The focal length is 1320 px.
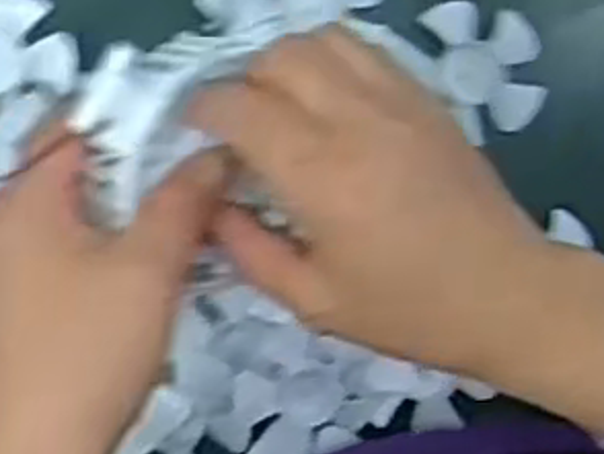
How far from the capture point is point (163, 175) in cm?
45.1

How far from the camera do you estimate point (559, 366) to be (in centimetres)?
41.9

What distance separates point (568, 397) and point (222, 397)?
26.1cm

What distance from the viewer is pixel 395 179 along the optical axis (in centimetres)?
41.4

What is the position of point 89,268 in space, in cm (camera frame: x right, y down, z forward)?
(-6.6, 1.3, 41.5)

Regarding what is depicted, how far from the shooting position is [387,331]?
415mm

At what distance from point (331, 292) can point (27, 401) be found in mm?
99

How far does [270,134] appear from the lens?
426 millimetres

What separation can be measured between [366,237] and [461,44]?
0.971ft

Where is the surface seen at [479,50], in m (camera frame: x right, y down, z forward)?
(0.092, -0.092, 0.678)

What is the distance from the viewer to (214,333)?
64.9 centimetres

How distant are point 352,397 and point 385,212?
10.66 inches

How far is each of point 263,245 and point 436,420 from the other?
0.260 meters

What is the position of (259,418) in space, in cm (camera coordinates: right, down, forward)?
(-2.0, 9.4, 65.4)

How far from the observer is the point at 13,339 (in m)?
0.417

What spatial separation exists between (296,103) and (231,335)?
0.245 meters

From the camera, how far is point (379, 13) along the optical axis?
0.679 metres

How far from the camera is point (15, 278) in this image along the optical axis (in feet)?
1.382
